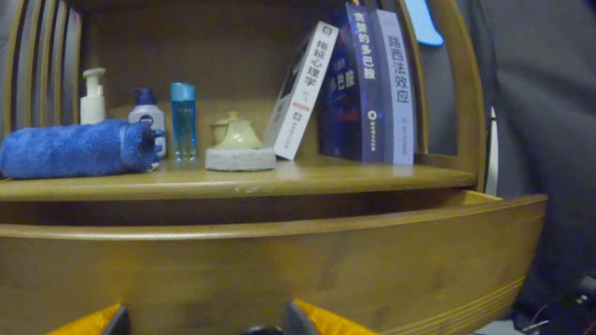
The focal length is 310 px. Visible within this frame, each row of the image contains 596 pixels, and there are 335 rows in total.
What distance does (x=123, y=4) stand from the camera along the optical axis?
1.483 ft

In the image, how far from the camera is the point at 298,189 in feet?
0.799

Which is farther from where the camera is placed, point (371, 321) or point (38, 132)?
point (38, 132)

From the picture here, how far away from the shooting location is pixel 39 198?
0.592 feet

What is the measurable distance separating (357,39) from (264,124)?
10.54 inches

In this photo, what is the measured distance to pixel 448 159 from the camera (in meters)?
0.352

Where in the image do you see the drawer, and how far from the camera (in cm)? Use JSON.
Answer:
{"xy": [212, 275], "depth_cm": 12.9}

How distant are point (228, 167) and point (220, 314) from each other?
0.590 feet

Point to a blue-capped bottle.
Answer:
(149, 117)

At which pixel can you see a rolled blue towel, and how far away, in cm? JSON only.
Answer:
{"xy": [72, 149], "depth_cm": 23.0}

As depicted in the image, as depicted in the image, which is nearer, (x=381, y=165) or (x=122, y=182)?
(x=122, y=182)

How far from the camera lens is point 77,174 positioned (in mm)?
240

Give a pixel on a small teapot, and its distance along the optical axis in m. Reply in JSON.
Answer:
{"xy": [238, 133], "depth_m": 0.308}

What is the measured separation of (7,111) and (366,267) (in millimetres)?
405

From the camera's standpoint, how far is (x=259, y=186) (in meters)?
0.234

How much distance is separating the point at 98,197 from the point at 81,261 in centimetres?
10.3

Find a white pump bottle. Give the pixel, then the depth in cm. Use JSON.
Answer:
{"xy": [90, 98], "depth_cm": 40.4}

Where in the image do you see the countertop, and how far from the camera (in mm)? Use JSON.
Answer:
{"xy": [221, 182], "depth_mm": 227}

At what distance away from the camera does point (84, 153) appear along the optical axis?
0.235m

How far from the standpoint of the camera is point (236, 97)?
22.26 inches

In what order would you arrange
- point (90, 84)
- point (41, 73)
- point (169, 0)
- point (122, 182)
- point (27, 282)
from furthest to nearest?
point (169, 0) > point (90, 84) > point (41, 73) > point (122, 182) > point (27, 282)

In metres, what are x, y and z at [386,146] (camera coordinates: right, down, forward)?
(0.125, -0.034, 0.416)

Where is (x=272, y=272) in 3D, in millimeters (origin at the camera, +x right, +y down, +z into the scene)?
(-10, 57, 138)
